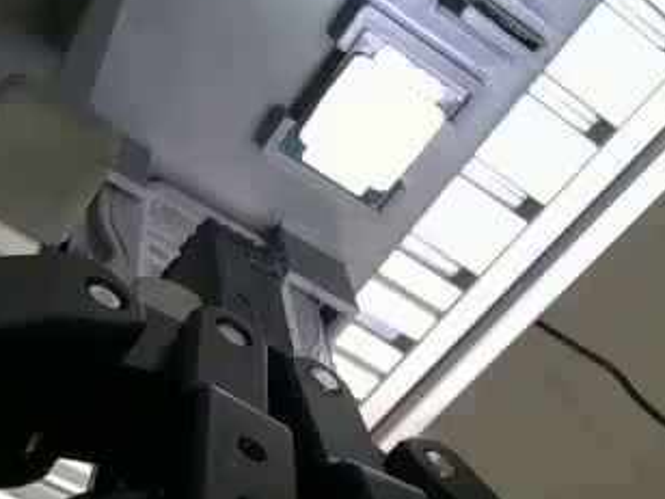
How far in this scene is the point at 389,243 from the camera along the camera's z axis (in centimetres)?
35.4

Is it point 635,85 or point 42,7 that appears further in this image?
point 635,85

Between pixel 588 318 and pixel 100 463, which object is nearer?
pixel 100 463

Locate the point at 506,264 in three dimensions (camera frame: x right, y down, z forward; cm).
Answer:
(7.2, 0.7, 37.9)

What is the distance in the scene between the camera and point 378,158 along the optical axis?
324 mm

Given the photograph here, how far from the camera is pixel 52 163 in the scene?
181 mm

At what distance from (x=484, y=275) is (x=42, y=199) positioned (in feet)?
0.771

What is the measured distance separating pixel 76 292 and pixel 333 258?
25.3cm

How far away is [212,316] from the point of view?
4.71 inches

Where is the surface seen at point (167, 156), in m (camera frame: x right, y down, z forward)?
(-0.063, -0.035, 0.324)

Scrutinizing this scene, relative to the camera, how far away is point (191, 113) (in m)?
0.318

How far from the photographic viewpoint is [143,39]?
11.94 inches

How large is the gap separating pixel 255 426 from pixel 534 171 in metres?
0.280

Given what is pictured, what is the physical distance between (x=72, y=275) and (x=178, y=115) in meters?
0.218

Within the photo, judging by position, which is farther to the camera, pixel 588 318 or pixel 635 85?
pixel 588 318

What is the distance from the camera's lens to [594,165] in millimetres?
362

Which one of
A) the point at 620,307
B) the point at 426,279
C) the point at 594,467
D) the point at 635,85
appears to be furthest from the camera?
the point at 594,467

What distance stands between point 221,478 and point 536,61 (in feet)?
0.885

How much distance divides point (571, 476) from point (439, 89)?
1.204 metres

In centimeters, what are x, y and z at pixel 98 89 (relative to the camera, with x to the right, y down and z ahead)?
(-8.6, -5.9, 30.9)

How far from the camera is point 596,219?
1.219 feet

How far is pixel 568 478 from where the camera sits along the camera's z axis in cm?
139.7

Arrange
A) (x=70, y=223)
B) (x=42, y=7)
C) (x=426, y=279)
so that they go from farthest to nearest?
1. (x=426, y=279)
2. (x=42, y=7)
3. (x=70, y=223)
